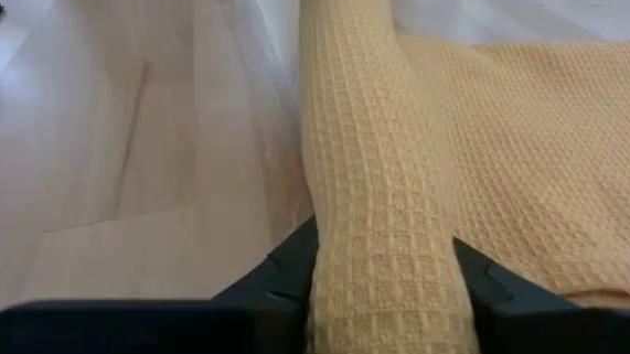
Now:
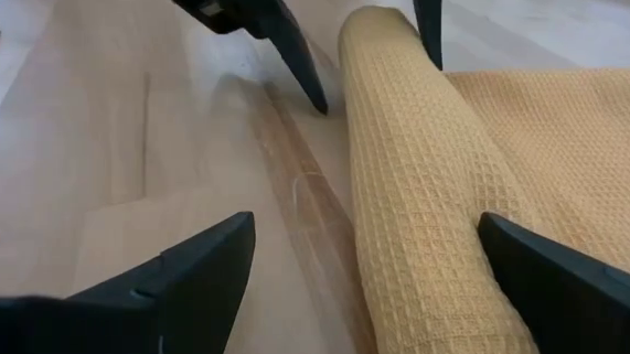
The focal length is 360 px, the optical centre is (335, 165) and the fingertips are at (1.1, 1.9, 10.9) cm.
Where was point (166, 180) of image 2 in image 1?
[146, 196]
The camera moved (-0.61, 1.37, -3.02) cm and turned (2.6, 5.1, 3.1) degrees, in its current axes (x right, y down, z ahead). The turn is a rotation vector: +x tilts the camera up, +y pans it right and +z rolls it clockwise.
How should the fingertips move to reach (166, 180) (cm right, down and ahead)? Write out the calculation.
Same point in image 1: (146, 196)
Lens distortion: small
With the camera's turn undone = (146, 196) rotated by (-2.6, -5.1, -3.1) degrees = (104, 226)
Parallax in x = 104 - 166 = -62 px
Pixels from centre = 104 - 335 = -231 px
Depth = (focal length * move right - pixels from centre * move ahead) / parallax = (360 * (-0.61) - (-231) * (-3.02)) / (-62) = (-219.6 - 697.62) / (-62) = -917.22 / (-62) = 14.8 cm
Right of the camera = (x - centre x) * depth / focal length = (166 - 335) * 14.8 / 360 = -6.9 cm
Down from the camera = (y - centre y) * depth / focal length = (180 - 165) * 14.8 / 360 = 0.6 cm
From the fingertips = (right, down, depth) - fingertips = (-6.9, 0.6, 14.8) - (1.1, 1.9, 10.9) = (-8.0, -1.3, 3.9) cm
If I closed now, would that point be between the fingertips? no
